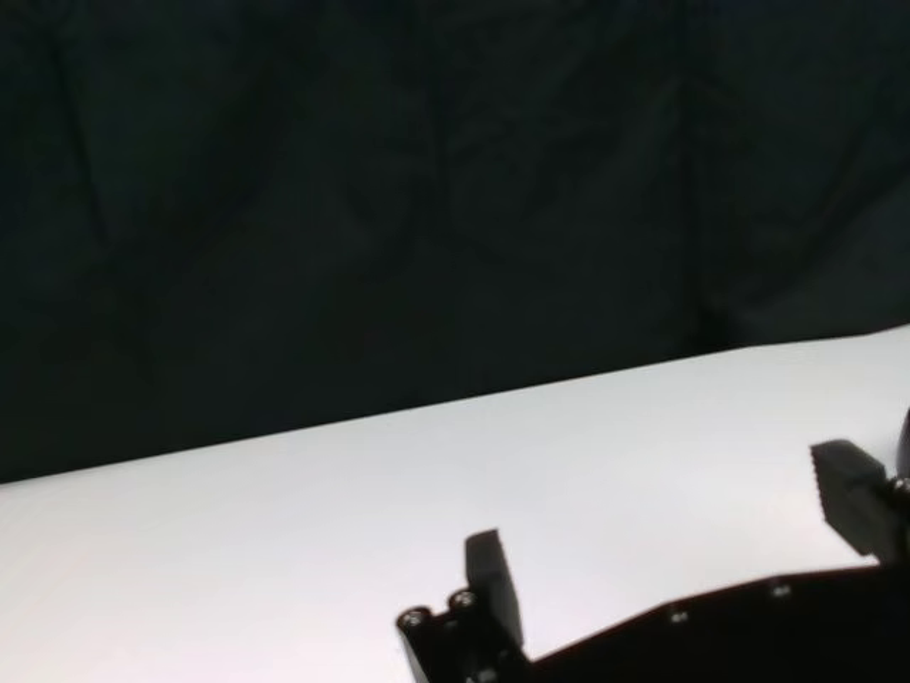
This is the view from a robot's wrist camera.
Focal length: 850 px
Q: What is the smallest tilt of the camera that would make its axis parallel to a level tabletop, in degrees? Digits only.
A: 16
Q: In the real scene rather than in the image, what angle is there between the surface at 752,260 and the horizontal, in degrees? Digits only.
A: 87
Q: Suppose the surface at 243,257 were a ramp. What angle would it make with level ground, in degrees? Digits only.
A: 86
